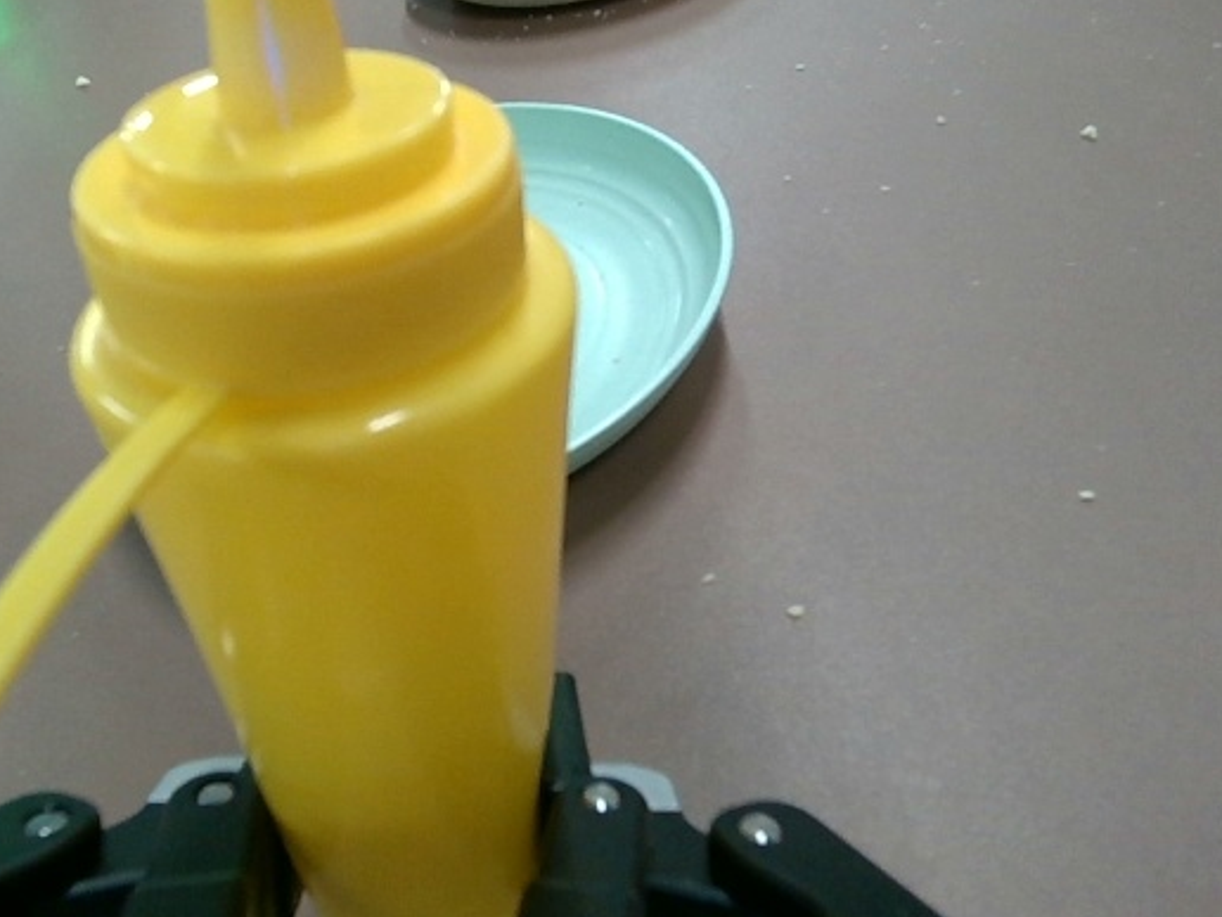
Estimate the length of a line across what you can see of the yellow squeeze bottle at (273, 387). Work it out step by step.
Real size ≈ 4.3 cm
Edge pixels: (76, 385), (566, 392)
Size in the image = √((566 - 76)² + (392 - 385)²) = 490 px
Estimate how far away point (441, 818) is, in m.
0.111
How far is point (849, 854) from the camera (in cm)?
10.4
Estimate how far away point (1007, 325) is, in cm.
24.6
